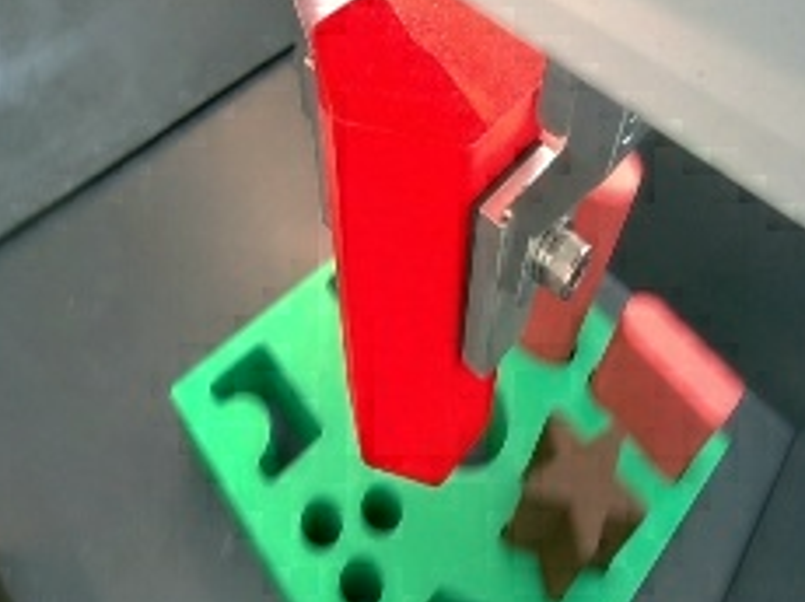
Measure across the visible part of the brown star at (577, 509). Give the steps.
Physical size ≈ 5.1 cm
Edge pixels: (523, 490), (632, 528)
Size in the image = √((632 - 523)² + (528 - 490)²) = 115 px
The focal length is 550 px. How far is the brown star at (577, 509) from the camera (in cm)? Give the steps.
Distance = focal length × physical size / size in the image = 550 × 5.1 / 115 = 24.4 cm
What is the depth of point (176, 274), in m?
0.411
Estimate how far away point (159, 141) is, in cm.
47.4
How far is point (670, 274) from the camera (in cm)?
39.7
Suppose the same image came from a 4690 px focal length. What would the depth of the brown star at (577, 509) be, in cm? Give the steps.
Distance = focal length × physical size / size in the image = 4690 × 5.1 / 115 = 208.0 cm
